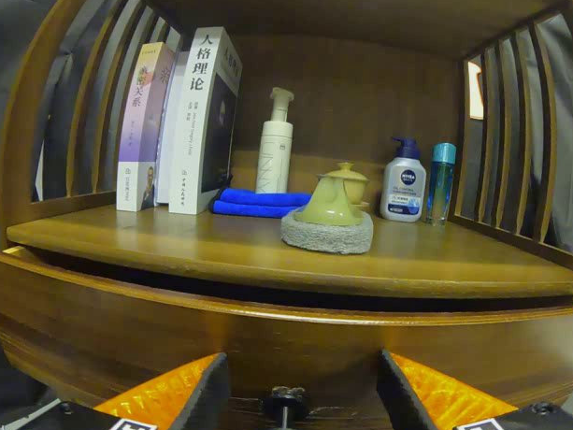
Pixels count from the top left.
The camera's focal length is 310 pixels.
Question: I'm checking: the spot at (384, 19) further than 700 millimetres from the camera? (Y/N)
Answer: N

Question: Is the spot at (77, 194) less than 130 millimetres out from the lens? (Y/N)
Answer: N

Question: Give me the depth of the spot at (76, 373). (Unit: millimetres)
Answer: 138 millimetres

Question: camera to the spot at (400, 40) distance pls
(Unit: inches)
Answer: 17.3 inches

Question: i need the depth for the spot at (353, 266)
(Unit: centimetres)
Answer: 19.1 centimetres

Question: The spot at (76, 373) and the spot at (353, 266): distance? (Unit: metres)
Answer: 0.206 metres

